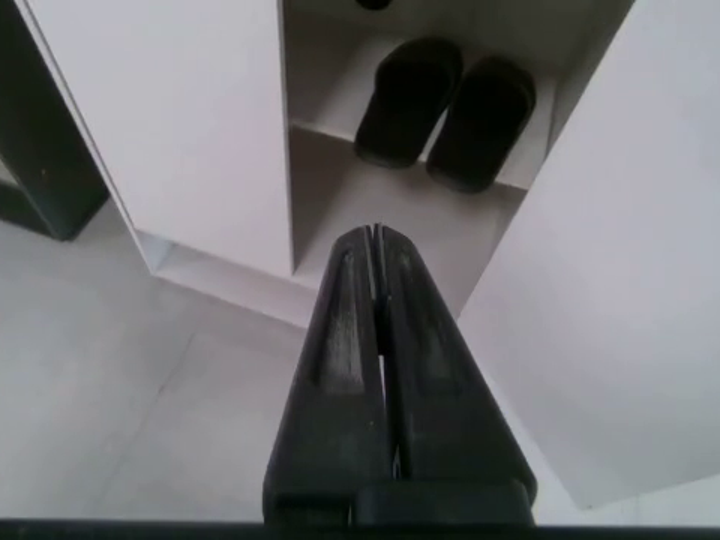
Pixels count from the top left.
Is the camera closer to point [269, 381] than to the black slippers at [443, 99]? no
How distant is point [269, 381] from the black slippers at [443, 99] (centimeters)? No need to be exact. 47 centimeters
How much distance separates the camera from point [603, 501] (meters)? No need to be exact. 0.63 meters
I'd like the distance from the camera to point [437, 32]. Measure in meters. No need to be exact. 0.57 meters
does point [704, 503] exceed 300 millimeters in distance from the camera yes
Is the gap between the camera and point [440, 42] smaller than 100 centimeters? yes
